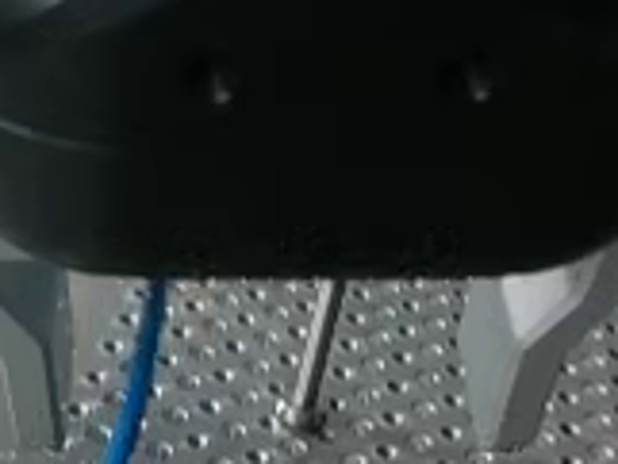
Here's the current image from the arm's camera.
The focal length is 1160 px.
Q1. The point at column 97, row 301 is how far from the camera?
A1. roughly 43.0 cm

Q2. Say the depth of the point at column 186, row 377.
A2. roughly 39.9 cm

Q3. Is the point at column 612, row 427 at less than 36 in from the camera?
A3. yes

